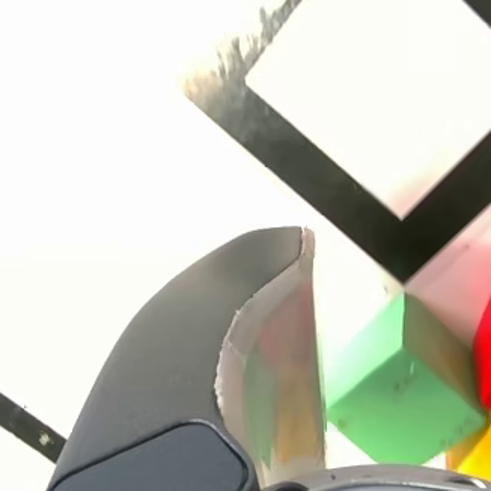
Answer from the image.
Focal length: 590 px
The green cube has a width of 0.053 m.
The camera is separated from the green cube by 0.189 m.
